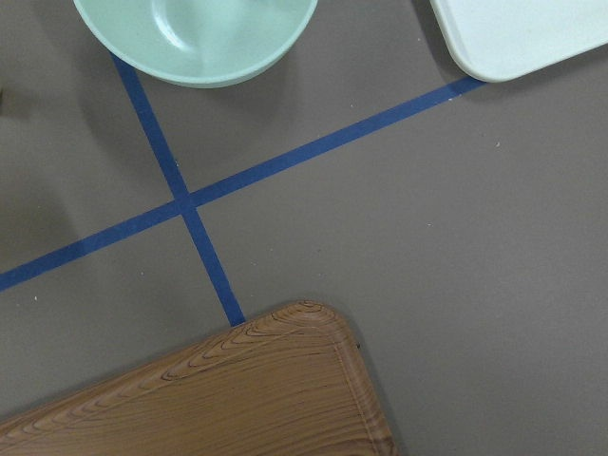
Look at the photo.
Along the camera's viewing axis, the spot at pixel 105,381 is 27 centimetres out.
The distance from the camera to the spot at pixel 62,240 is 28 centimetres.
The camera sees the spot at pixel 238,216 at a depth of 29 centimetres.
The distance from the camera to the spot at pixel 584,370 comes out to 30 centimetres.
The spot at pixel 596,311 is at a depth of 31 centimetres.
